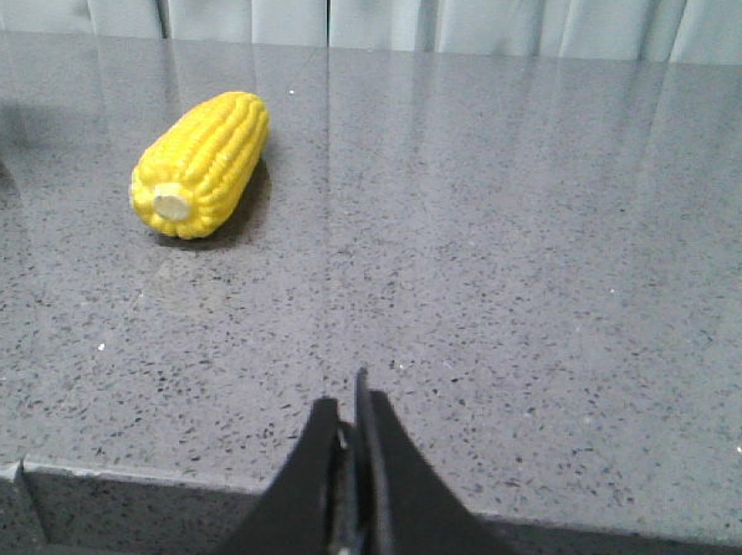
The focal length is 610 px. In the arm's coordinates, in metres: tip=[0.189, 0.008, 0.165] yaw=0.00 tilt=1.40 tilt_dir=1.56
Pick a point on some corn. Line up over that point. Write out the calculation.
Corn: pixel (201, 163)
Going straight down, the gripper lands: below the picture
Gap right in the picture ≈ -0.068 m
Gap up in the picture ≈ 0.192 m
Picture right, in the arm's axes = (cos(yaw), sin(yaw)) = (cos(0.00), sin(0.00)) = (1.000, 0.000)
Picture up, in the arm's axes = (-sin(yaw), cos(yaw)) = (0.000, 1.000)
Move = gap right × picture right + gap up × picture up = -0.068 × (1.000, 0.000) + 0.192 × (0.000, 1.000) = (-0.068, 0.192) m
Goal = tip + move = (0.189, 0.008) + (-0.068, 0.192) = (0.121, 0.200) m
Length of the move = √((-0.068)² + 0.192²) = 0.204 m
Lined up before the move (within 0.02 m)? 0.204 ≥ 0.02, so no
